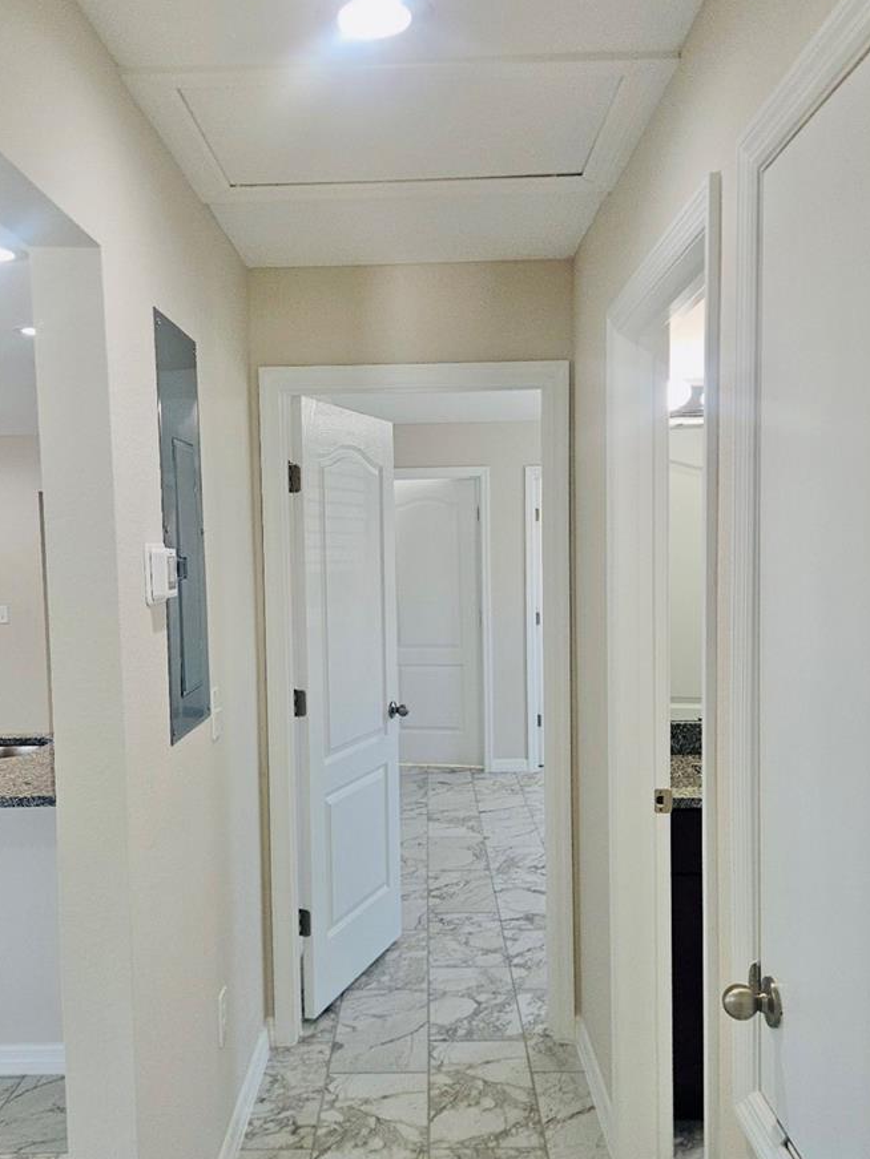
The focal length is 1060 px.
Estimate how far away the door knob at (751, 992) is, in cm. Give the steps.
Endpoints: (755, 962), (777, 1029)
True size ≈ 9.4 cm
Size in the image = √((777 − 755)² + (1029 − 962)²) = 71 px
Depth = focal length × true size ÷ size in the image = 1060 × 9.4 ÷ 71 = 140.3 cm
